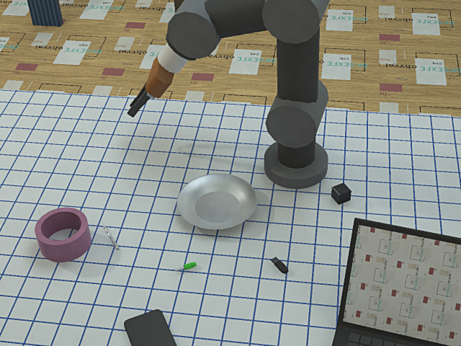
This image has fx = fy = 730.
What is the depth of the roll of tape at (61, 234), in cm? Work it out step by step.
True span ≈ 9.5 cm
Edge pixels: (38, 242), (88, 227)
Span in the image = √((88 - 38)² + (242 - 227)²) = 52 px
Depth = focal length × true span / span in the image = 730 × 9.5 / 52 = 133.4 cm
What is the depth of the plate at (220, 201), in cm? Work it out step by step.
True span ≈ 16.0 cm
Edge pixels: (176, 201), (256, 201)
Span in the image = 256 - 176 = 80 px
Depth = focal length × true span / span in the image = 730 × 16.0 / 80 = 146.0 cm
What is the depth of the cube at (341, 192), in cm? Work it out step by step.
True span ≈ 3.8 cm
Edge pixels: (332, 196), (350, 190)
Span in the image = √((350 - 332)² + (196 - 190)²) = 19 px
Depth = focal length × true span / span in the image = 730 × 3.8 / 19 = 146.0 cm
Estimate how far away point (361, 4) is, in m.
3.271
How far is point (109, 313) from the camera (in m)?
1.281
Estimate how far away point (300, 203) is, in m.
1.471
